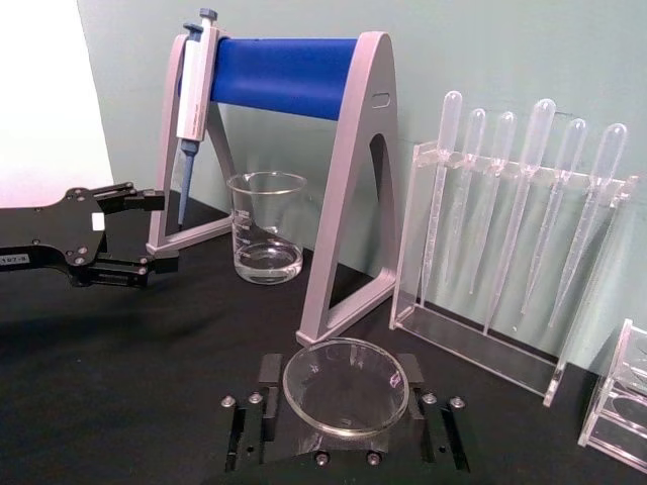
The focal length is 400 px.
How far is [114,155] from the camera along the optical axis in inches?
36.25

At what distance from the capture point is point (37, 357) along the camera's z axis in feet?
1.160

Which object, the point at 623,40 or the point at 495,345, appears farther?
the point at 495,345

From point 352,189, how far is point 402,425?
0.232 metres

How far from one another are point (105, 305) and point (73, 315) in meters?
0.031

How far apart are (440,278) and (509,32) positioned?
0.239 meters

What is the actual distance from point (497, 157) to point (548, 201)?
0.067m

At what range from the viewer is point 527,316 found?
0.384 m

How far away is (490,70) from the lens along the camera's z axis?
1.120ft

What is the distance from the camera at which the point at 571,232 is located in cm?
33.6

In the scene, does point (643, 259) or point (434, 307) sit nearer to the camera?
point (643, 259)

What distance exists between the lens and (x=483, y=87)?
0.350 meters

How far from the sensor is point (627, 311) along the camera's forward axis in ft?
1.077

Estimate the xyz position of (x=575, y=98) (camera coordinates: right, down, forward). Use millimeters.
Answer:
(198, -112, 306)

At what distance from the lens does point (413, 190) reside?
1.142 ft

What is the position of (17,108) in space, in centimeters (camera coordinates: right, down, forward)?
(-60.1, -26.7, 78.2)

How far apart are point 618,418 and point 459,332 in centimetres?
13.6

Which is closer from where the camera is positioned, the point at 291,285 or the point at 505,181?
the point at 505,181

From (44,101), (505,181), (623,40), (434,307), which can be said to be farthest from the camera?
(44,101)

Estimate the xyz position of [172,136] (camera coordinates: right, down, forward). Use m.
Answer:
(-0.177, -0.126, 0.471)

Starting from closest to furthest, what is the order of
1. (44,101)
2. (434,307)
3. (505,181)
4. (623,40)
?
(623,40) < (505,181) < (434,307) < (44,101)

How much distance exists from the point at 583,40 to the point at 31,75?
929mm

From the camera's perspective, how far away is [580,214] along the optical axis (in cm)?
32.7
